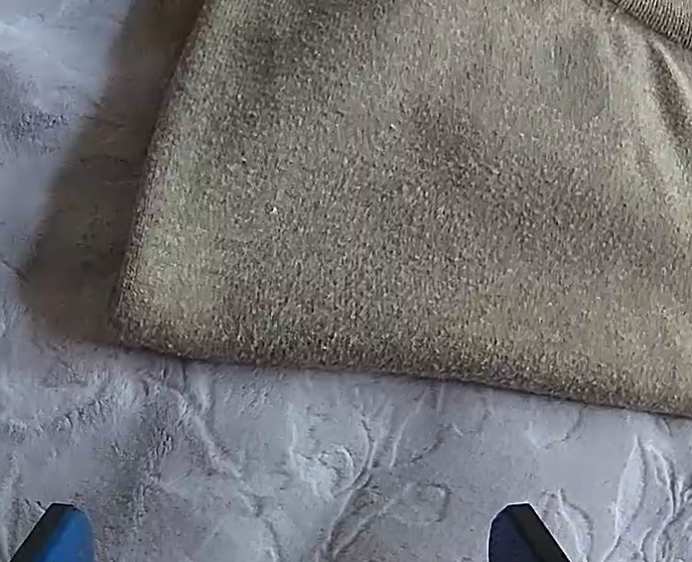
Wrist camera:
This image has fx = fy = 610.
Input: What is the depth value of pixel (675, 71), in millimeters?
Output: 280
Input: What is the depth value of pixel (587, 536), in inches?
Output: 7.7
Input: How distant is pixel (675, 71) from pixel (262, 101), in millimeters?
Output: 227
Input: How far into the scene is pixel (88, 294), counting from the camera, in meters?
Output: 0.172
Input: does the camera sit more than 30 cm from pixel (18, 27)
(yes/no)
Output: No.
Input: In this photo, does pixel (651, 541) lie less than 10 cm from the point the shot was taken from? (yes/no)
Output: No.
